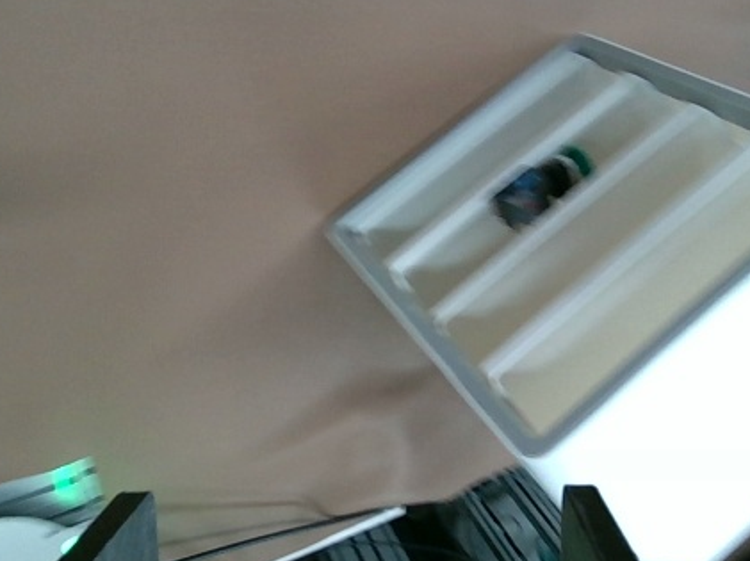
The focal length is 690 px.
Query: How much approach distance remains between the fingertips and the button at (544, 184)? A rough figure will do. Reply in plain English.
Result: Approx. 37 centimeters.
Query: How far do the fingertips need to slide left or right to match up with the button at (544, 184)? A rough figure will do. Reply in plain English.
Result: Roughly 11 centimeters to the right for the button at (544, 184).
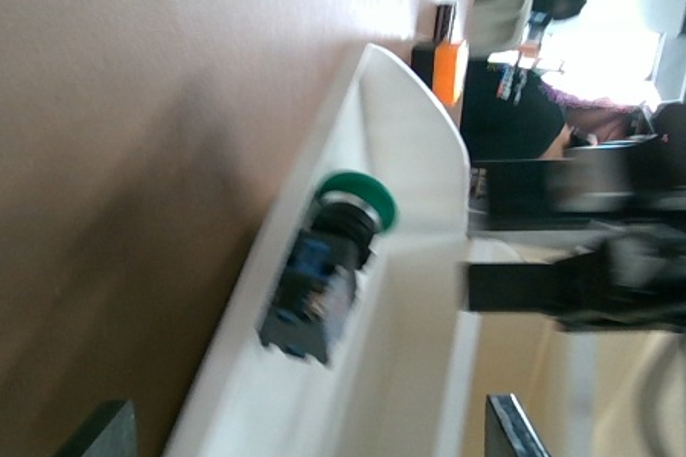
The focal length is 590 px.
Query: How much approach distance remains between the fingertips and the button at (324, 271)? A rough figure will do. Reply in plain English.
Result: Approx. 10 centimeters.
